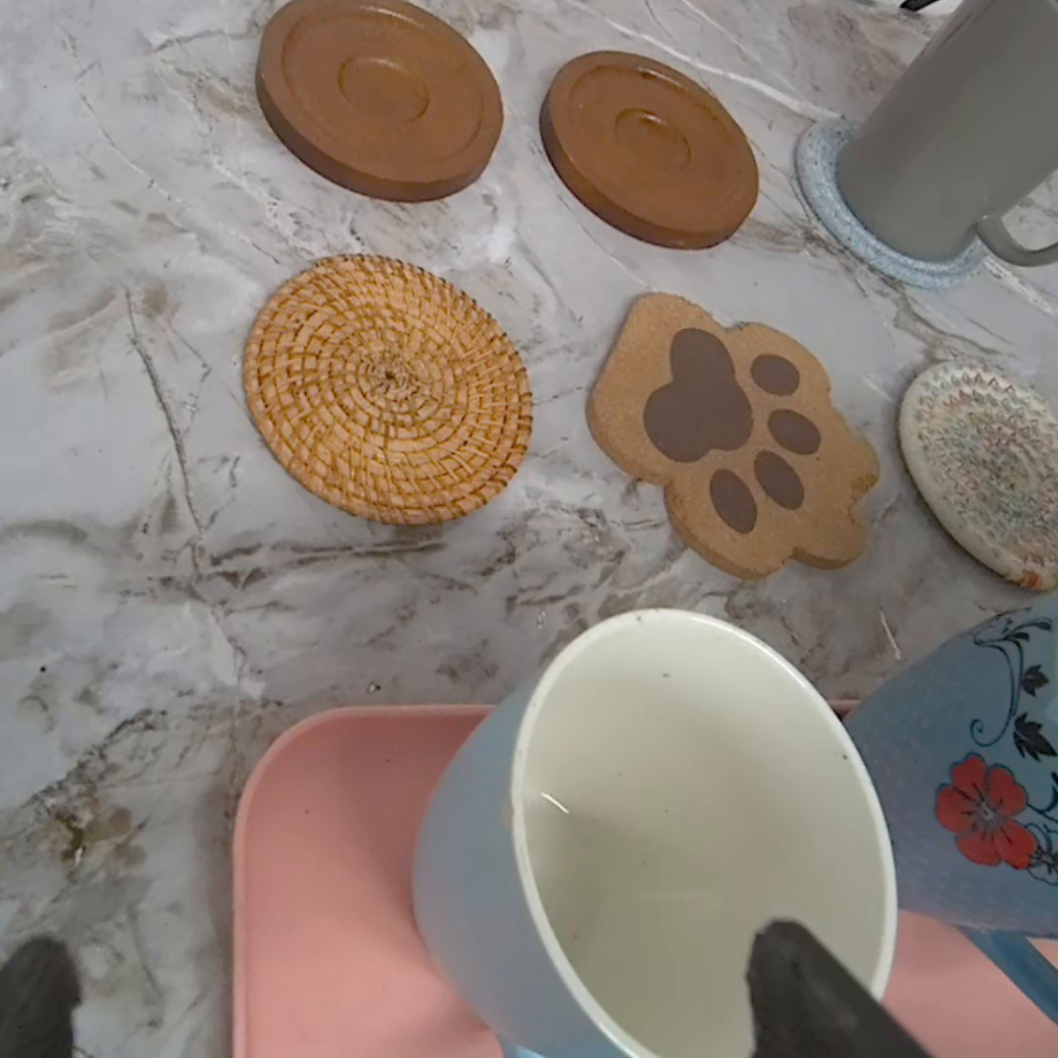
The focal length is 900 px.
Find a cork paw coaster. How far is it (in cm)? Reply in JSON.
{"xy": [714, 418], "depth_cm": 35.9}
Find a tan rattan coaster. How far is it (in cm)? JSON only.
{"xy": [384, 373], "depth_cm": 32.4}
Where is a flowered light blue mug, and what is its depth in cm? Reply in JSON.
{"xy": [1019, 810], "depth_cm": 21.3}
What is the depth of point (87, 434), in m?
0.288
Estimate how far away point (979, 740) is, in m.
0.222
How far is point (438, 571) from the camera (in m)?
0.300
